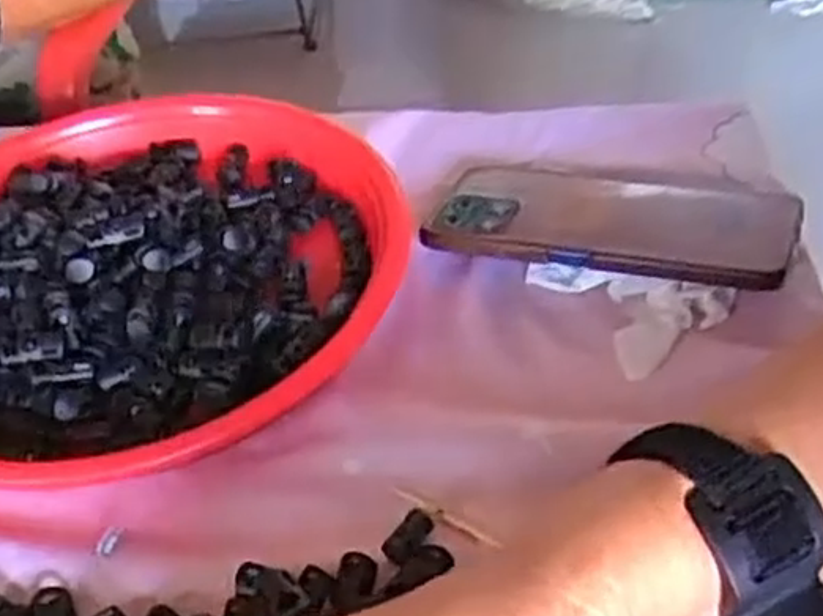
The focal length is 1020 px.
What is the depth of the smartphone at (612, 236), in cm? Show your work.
Edge pixels: (439, 198), (798, 243)
Actual size across the view ≈ 16.9 cm
Apparent size = √((798 - 439)² + (243 - 198)²) = 362 px
Distance from the camera = focal length × actual size / apparent size = 1020 × 16.9 / 362 = 47.6 cm
